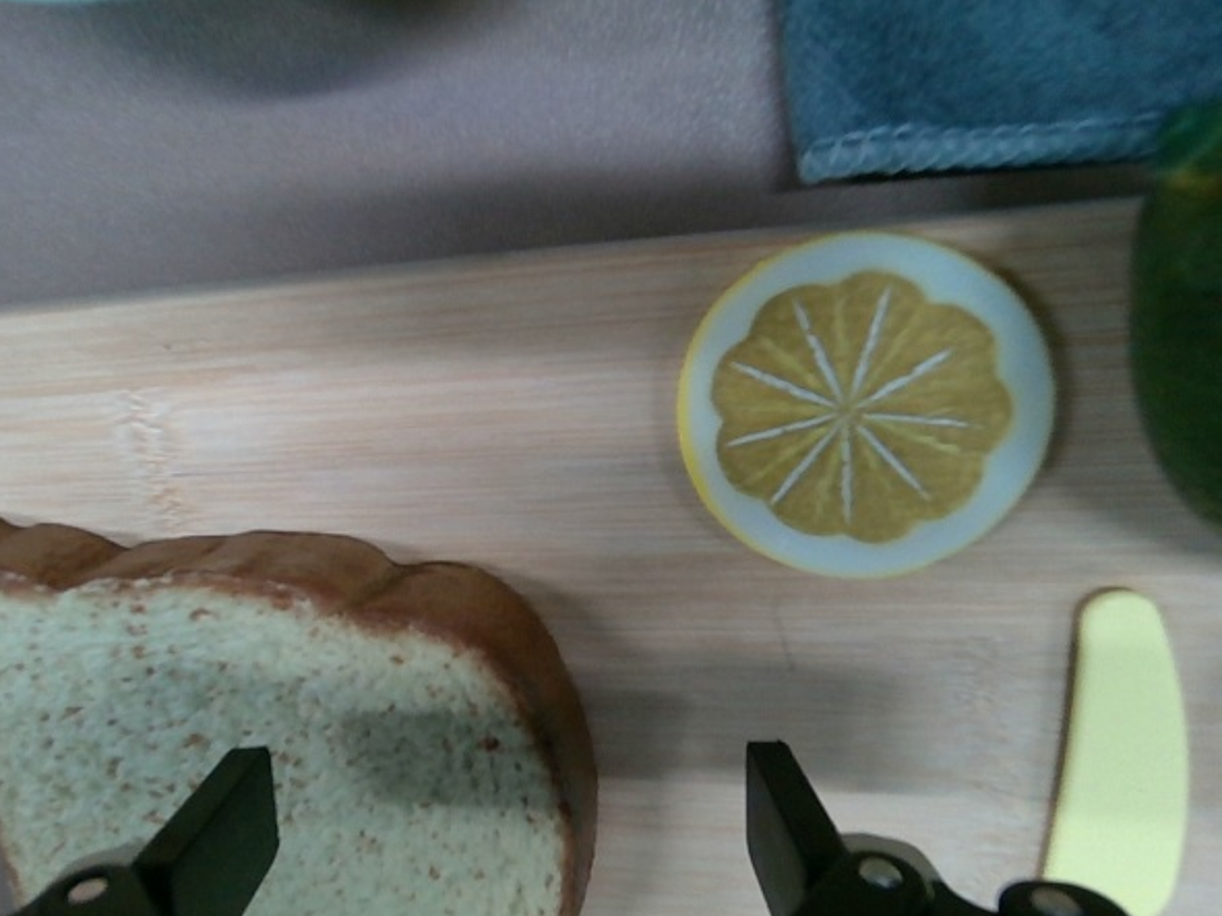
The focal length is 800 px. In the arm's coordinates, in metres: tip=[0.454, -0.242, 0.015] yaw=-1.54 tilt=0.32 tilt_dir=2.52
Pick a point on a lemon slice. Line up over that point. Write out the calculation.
Lemon slice: at (871, 400)
Spot straight below the gripper: (512, 755)
Error right in the image ≈ 0.061 m
Error up in the image ≈ 0.077 m
Image right, in the arm's axes = (cos(yaw), sin(yaw)) = (cos(-1.54), sin(-1.54)) = (0.031, -1.000)
Image up, in the arm's axes = (-sin(yaw), cos(yaw)) = (1.000, 0.031)
Move = error right × image right + error up × image up = 0.061 × (0.031, -1.000) + 0.077 × (1.000, 0.031) = (0.079, -0.059) m
Goal = tip + move = (0.454, -0.242) + (0.079, -0.059) = (0.533, -0.301) m
Distance to move = √(0.079² + (-0.059)²) = 0.099 m
Lined up to begin with (within 0.02 m)? 0.099 ≥ 0.02, so no
